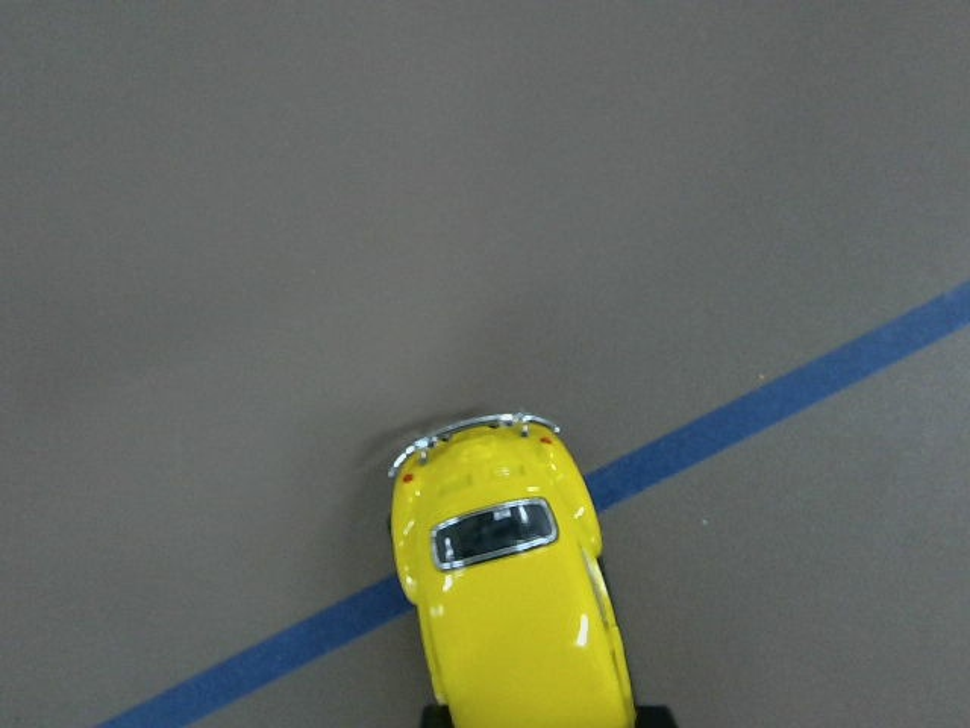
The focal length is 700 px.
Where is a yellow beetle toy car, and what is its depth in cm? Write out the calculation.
Pixel: (496, 539)
Edges: (407, 596), (600, 564)
Span in the image = √((600 − 407)² + (596 − 564)²) = 196 px
Physical span ≈ 4.1 cm
Distance from the camera = focal length × physical span ÷ span in the image = 700 × 4.1 ÷ 196 = 14.6 cm
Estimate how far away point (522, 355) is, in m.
0.187
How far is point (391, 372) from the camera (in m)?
0.186
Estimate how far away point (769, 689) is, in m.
0.184
